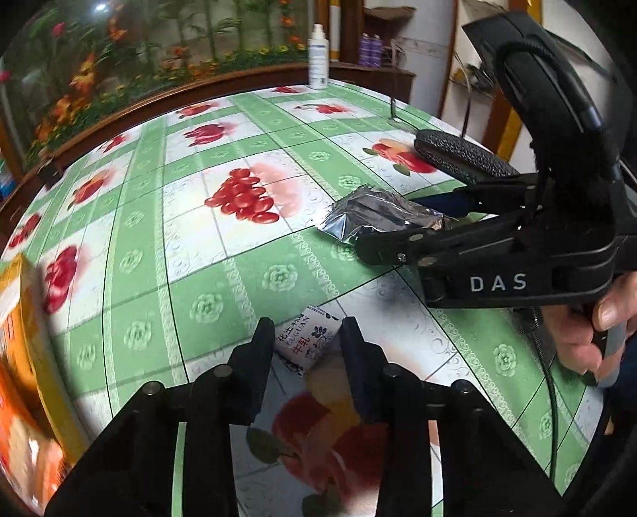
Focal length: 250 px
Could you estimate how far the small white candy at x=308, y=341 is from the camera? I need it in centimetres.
10.9
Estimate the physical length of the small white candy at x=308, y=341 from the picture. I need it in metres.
0.030
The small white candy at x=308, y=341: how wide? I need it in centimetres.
2.2
